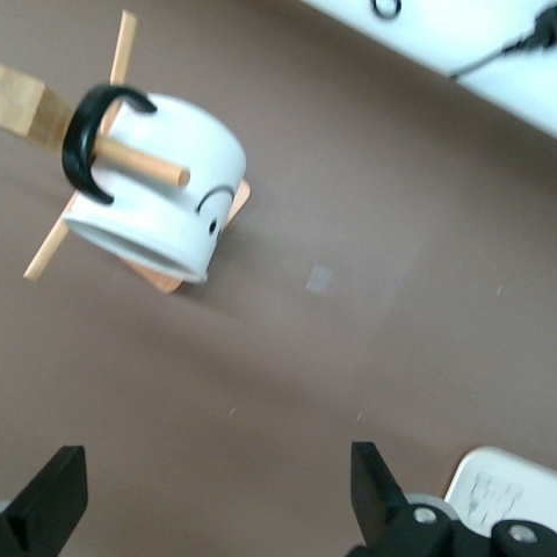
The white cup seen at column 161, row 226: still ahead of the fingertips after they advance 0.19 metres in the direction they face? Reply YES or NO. NO.
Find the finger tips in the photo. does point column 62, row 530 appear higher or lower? Lower.
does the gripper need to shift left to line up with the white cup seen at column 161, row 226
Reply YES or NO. YES.
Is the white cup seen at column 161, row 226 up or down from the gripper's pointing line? Up.
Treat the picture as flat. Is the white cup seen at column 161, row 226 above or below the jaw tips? Above.
